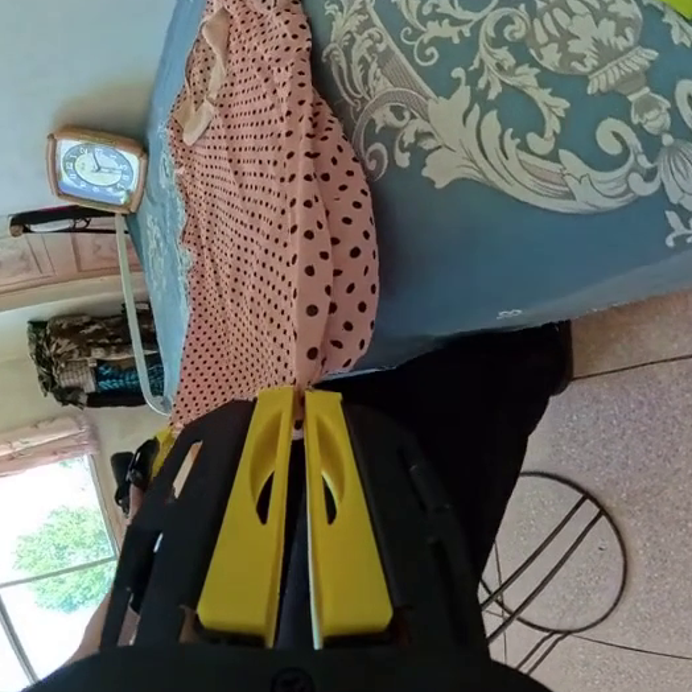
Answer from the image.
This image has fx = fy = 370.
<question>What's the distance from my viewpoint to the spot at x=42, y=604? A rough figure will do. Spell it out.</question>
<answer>Two hundred one centimetres</answer>
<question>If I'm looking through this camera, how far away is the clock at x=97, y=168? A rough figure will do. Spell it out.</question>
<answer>One hundred centimetres</answer>
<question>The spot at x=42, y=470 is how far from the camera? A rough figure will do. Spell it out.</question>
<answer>Two hundred thirty-three centimetres</answer>
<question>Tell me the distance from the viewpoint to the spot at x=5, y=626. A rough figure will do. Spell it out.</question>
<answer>One hundred seventy centimetres</answer>
